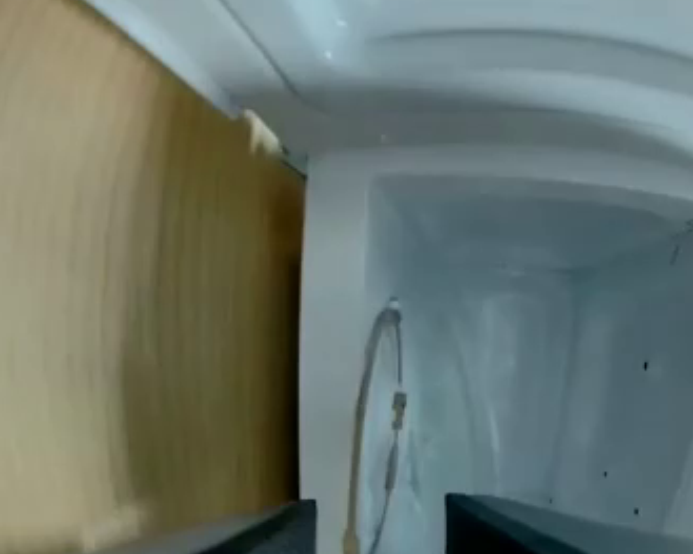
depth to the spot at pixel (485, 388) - 32.5 centimetres.
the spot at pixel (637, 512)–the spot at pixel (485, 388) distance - 19.9 centimetres.
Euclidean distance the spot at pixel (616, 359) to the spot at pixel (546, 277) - 11.3 centimetres.
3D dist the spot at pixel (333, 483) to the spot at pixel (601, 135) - 16.8 centimetres.
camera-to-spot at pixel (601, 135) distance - 8.5 centimetres.
